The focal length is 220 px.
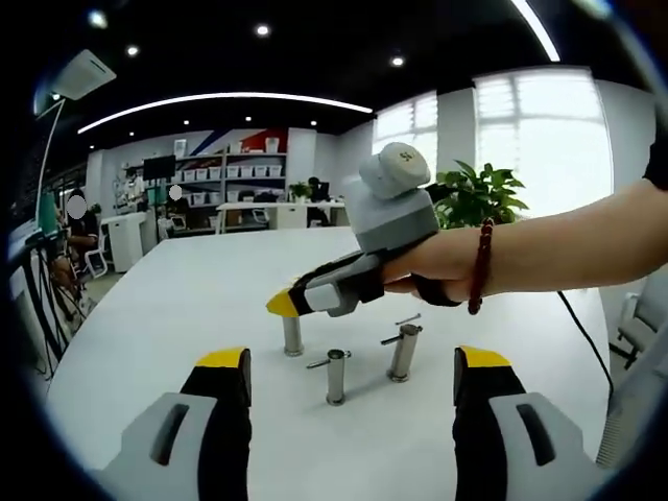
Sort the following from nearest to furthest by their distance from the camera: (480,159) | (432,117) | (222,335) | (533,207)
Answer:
(222,335), (533,207), (480,159), (432,117)

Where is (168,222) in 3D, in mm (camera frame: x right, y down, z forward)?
(-3242, -571, 3014)

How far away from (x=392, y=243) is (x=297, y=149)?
5617mm

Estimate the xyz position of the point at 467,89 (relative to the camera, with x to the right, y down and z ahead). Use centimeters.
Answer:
(162.8, -224.7, 204.8)

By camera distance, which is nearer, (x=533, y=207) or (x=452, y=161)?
(x=533, y=207)

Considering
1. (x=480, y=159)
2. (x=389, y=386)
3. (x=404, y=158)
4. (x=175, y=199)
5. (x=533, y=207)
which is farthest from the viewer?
(x=175, y=199)

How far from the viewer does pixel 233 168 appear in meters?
4.257

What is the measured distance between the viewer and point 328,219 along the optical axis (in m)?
4.357

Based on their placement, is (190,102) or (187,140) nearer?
(190,102)

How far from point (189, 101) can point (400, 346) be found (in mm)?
5398

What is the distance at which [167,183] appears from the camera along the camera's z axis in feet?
11.648

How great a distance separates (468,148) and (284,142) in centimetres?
424.4

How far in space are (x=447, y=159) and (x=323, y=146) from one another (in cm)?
368.0

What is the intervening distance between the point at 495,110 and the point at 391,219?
301.8 cm

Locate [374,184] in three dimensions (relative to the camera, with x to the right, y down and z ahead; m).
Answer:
(0.019, -0.050, 0.152)

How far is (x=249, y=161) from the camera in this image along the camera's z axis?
14.530 feet

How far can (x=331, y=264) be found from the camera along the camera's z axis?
0.235 meters

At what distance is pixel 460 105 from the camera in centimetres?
222.5

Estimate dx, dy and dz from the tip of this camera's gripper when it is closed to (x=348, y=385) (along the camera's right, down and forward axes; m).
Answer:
(-0.003, 0.076, 0.083)

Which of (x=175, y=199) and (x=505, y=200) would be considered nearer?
(x=505, y=200)

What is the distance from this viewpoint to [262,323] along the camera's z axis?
296mm

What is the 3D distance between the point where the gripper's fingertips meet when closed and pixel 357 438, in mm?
97

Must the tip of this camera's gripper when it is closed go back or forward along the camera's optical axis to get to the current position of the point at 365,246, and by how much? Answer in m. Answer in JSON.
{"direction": "forward", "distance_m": 0.051}

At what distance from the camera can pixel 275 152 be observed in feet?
15.161

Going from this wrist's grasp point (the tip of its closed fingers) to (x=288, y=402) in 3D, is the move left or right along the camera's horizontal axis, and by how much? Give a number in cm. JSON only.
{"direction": "left", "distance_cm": 5.9}

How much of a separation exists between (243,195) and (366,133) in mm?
3124

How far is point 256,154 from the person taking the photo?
174.71 inches
